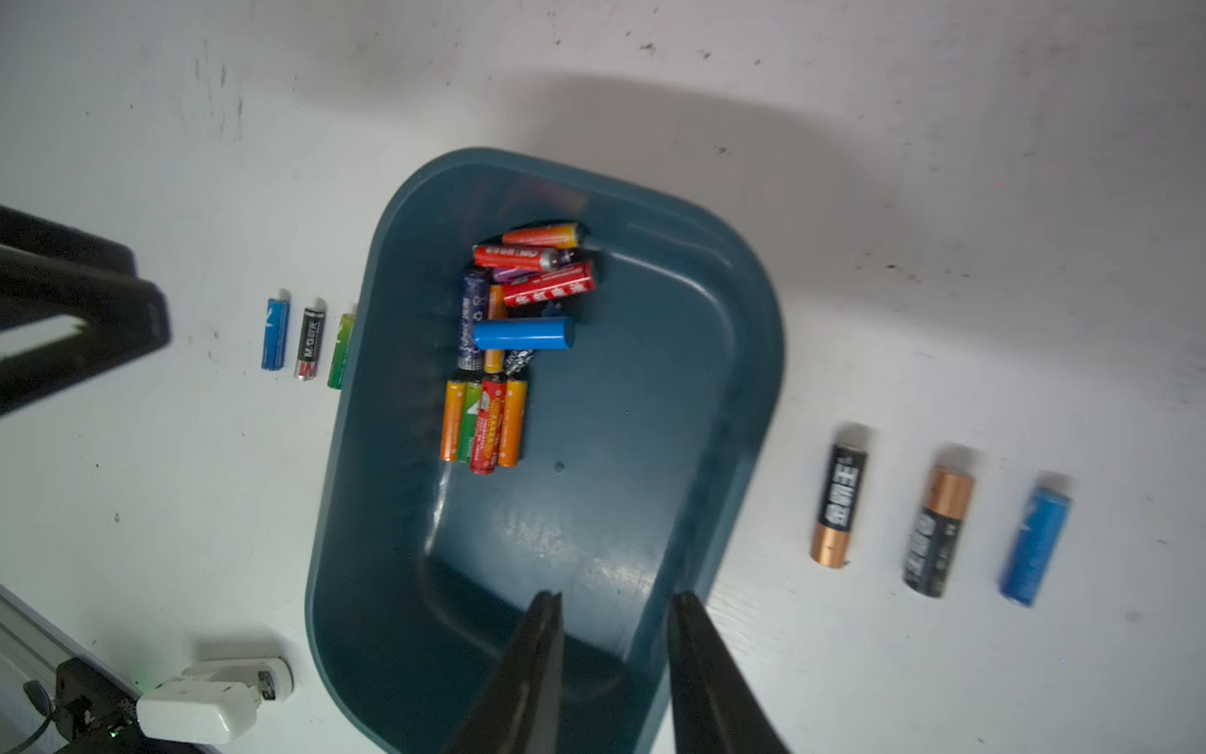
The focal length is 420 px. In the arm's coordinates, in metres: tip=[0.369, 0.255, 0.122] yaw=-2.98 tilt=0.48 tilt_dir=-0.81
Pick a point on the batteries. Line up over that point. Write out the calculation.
Batteries: at (510, 340)
Where the gripper would land: (673, 472)
Error right in the picture: about -0.076 m
Error up in the picture: about 0.058 m
Picture right, in the arm's axes = (cos(yaw), sin(yaw)) = (cos(-2.98), sin(-2.98)) = (-0.987, -0.161)
Picture up, in the arm's axes = (-sin(yaw), cos(yaw)) = (0.161, -0.987)
Move = error right * picture right + error up * picture up = -0.076 * (-0.987, -0.161) + 0.058 * (0.161, -0.987) = (0.084, -0.045) m
Goal = tip + move = (0.369, 0.255) + (0.084, -0.045) = (0.453, 0.210) m
Distance to move = sqrt(0.084^2 + (-0.045)^2) = 0.095 m
Already lined up (within 0.02 m)? 0.095 >= 0.02, so no
